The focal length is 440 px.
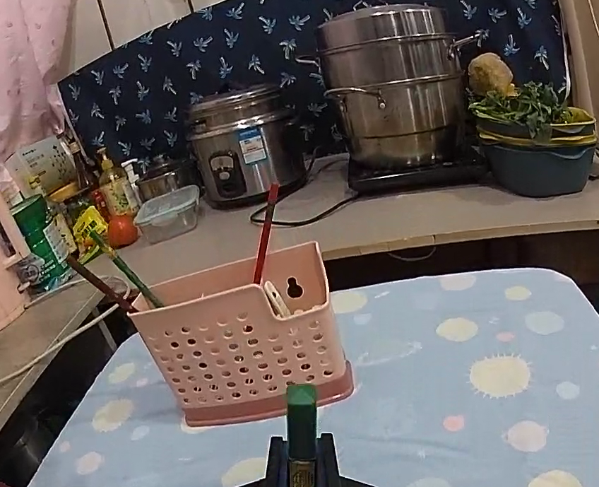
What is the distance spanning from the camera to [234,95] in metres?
0.905

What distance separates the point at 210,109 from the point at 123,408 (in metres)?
0.657

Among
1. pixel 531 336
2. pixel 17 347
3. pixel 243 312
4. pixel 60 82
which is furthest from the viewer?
pixel 60 82

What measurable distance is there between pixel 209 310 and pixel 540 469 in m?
0.302

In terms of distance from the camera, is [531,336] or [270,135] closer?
[531,336]

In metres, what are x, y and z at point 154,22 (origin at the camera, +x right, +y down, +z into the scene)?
(-0.429, -0.700, 1.171)

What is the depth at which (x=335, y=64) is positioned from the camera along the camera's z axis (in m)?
0.799

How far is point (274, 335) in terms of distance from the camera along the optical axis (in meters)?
0.381

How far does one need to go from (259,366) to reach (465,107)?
0.686 metres

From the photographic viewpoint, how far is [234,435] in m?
0.394

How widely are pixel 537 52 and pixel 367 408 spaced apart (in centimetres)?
96.9

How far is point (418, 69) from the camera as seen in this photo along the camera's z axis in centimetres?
73.3

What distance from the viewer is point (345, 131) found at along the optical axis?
86.5cm

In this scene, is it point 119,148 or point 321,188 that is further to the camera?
point 119,148

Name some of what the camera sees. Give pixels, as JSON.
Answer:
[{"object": "green chopstick", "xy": [303, 426]}]

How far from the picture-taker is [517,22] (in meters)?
0.895

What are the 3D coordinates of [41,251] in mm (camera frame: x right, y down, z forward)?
(-550, -10, 826)

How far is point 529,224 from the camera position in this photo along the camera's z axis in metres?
0.603
